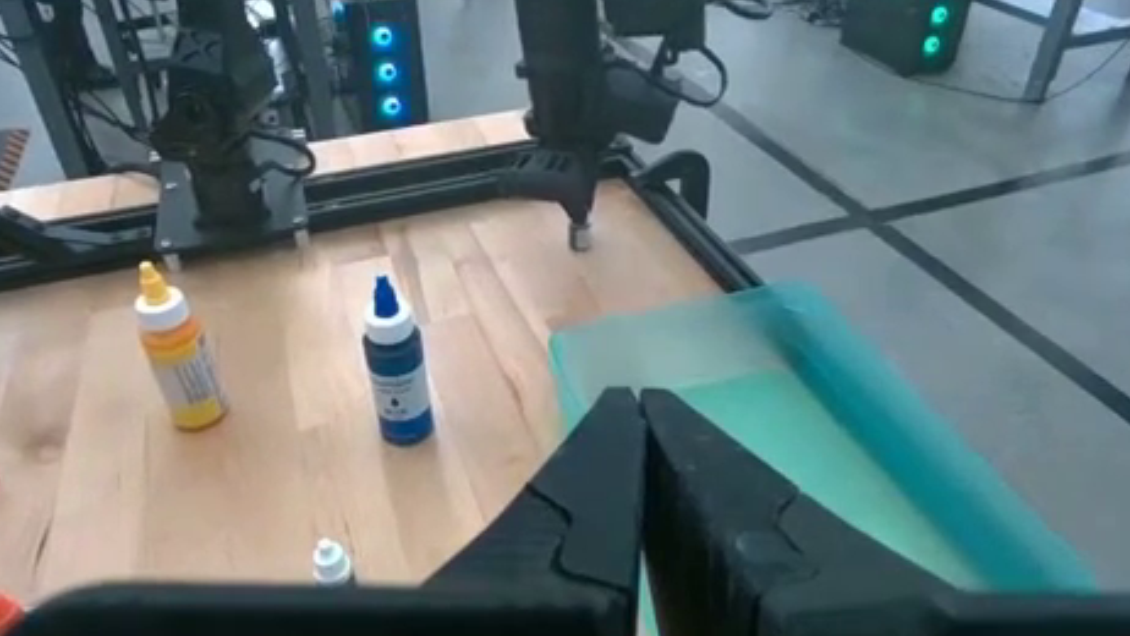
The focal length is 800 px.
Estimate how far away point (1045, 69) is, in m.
3.216
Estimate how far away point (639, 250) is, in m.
0.685
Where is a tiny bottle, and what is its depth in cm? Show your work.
Position in the image: (172, 338)
Opposite edges: (143, 262), (207, 424)
Apparent size = √((207 - 143)² + (424 - 262)²) = 174 px
Real size ≈ 11.3 cm
Depth = focal length · real size / apparent size = 800 · 11.3 / 174 = 52.0 cm
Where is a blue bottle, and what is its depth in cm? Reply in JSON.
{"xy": [397, 358], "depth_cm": 46.6}
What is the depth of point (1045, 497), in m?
1.567
